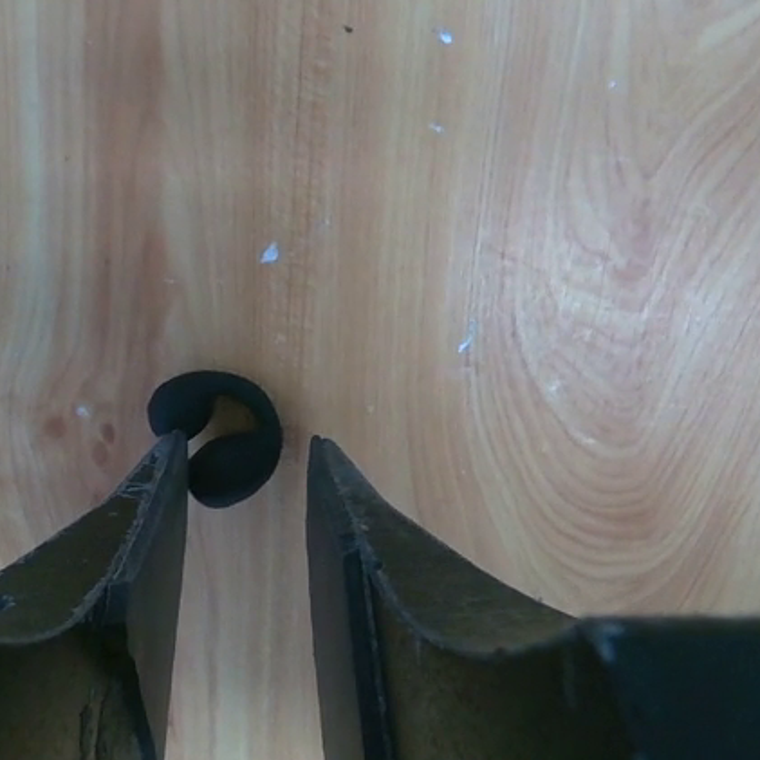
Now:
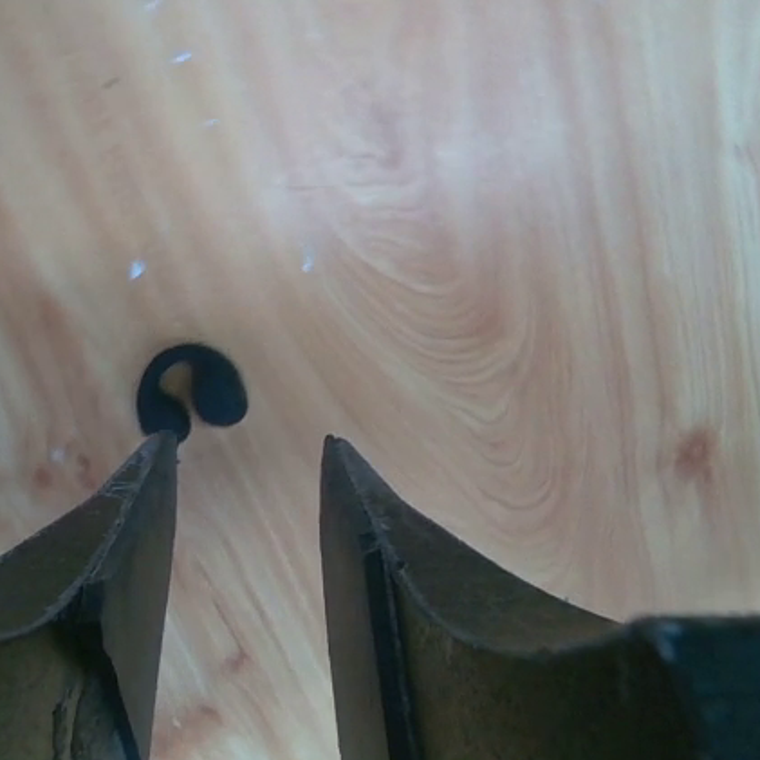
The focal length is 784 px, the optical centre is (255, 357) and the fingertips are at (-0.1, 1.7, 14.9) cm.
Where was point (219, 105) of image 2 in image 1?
[459, 114]
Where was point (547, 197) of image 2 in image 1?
out of view
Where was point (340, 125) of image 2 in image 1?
[589, 204]
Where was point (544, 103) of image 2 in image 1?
out of view
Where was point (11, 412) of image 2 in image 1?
[57, 340]
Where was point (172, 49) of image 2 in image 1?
[438, 23]
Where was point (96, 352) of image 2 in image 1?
[180, 321]
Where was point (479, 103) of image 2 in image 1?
out of view
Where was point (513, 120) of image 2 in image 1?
out of view
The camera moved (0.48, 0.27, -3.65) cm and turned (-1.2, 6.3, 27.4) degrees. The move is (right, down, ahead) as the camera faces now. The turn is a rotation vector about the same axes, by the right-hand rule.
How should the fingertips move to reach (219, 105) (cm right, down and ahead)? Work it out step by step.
In image 1: (459, 114)
Lens distortion: small
Without the rotation = (459, 114) rotated by (1.2, -6.3, -27.4) degrees = (237, 54)
Disparity in y = 54 − 105 = -51 px
Pixels from centre = 54 − 357 = -303 px
Depth = (focal length × move down − pixels from centre × move ahead) / disparity = (784 × 0.27 − (-303) × (-3.65)) / (-51) = (211.68 − 1105.95) / (-51) = -894.27 / (-51) = 17.5 cm
Right of the camera = (x − centre x) × depth / focal length = (219 − 255) × 17.5 / 784 = -0.8 cm
Down from the camera = (y − centre y) × depth / focal length = (105 − 357) × 17.5 / 784 = -5.6 cm
Offset = (right, down, depth) − fingertips = (-0.8, -5.6, 17.5) − (-0.1, 1.7, 14.9) = (-0.7, -7.3, 2.6) cm
Is that point where the fingertips would close? no
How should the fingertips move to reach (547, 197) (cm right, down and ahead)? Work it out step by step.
In image 1: out of view, so can't triangulate
Estimated depth ≈ 18.7 cm
Right of the camera = (x − centre x) × depth / focal length = (547 − 255) × 18.7 / 784 = 7.0 cm
Down from the camera = (y − centre y) × depth / focal length = (197 − 357) × 18.7 / 784 = -3.8 cm
Offset = (right, down, depth) − fingertips = (7.0, -3.8, 18.7) − (-0.1, 1.7, 14.9) = (7.1, -5.5, 3.8) cm
Is that point where the fingertips would close? no
